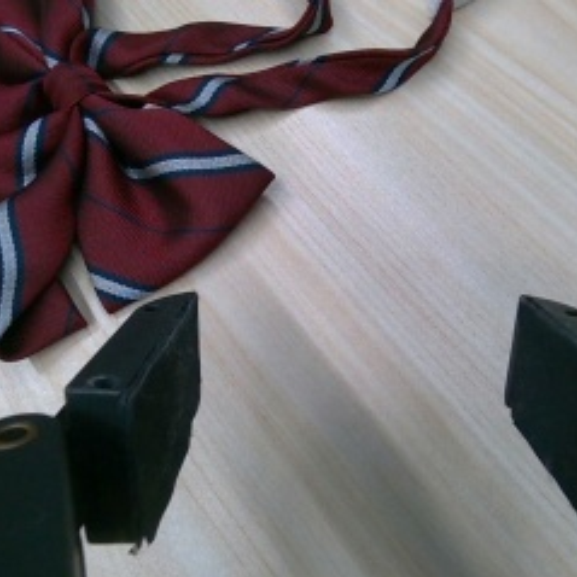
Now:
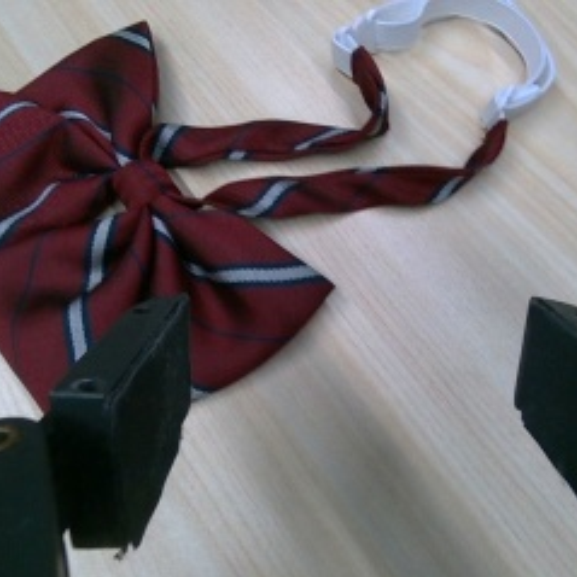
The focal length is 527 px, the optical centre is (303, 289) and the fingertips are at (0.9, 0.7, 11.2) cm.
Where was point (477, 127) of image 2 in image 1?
[423, 17]
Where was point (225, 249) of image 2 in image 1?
[158, 142]
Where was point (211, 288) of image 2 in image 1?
[148, 189]
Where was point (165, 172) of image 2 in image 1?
[99, 78]
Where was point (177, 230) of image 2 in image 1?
[109, 128]
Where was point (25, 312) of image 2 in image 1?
out of view
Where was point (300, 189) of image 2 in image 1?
[239, 85]
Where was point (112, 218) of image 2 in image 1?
[40, 120]
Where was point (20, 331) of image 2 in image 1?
out of view
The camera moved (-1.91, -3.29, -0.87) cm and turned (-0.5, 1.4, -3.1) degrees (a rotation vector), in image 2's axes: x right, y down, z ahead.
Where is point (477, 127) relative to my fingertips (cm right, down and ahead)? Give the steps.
Match in image 1: (423, 17)
Lens distortion: small
Corrected for the turn = (423, 17) rotated by (0.5, -1.4, 3.1) degrees = (425, 19)
Parallax in y = 19 - 127 = -108 px
Pixels from centre = 19 - 289 = -270 px
Depth = (focal length * move down - pixels from centre * move ahead) / parallax = (527 * (-3.29) - (-270) * (-0.87)) / (-108) = (-1733.83 - 234.9) / (-108) = -1968.73 / (-108) = 18.2 cm
Right of the camera = (x - centre x) * depth / focal length = (477 - 303) * 18.2 / 527 = 6.0 cm
Down from the camera = (y - centre y) * depth / focal length = (127 - 289) * 18.2 / 527 = -5.6 cm
Offset = (right, down, depth) - fingertips = (6.0, -5.6, 18.2) - (0.9, 0.7, 11.2) = (5.1, -6.3, 7.0) cm
Between the fingers? no
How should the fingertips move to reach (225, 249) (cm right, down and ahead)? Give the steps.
Match in image 1: (158, 142)
Lens distortion: small
Corrected for the turn = (158, 142) rotated by (0.5, -1.4, 3.1) degrees = (152, 128)
Parallax in y = 128 - 249 = -121 px
Pixels from centre = 128 - 289 = -161 px
Depth = (focal length * move down - pixels from centre * move ahead) / parallax = (527 * (-3.29) - (-161) * (-0.87)) / (-121) = (-1733.83 - 140.07) / (-121) = -1873.9 / (-121) = 15.5 cm
Right of the camera = (x - centre x) * depth / focal length = (225 - 303) * 15.5 / 527 = -2.3 cm
Down from the camera = (y - centre y) * depth / focal length = (249 - 289) * 15.5 / 527 = -1.2 cm
Offset = (right, down, depth) - fingertips = (-2.3, -1.2, 15.5) - (0.9, 0.7, 11.2) = (-3.2, -1.9, 4.3) cm
Between the fingers? no
